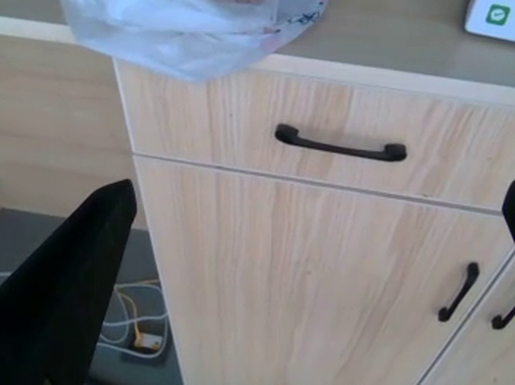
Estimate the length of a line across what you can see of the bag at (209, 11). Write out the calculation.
Physical size: about 21.0 cm
Opposite edges: (64, 11), (324, 11)
Size in pixels = 324 - 64 = 260 px
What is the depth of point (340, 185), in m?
0.515
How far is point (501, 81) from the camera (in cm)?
40.8
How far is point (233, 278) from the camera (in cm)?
68.0
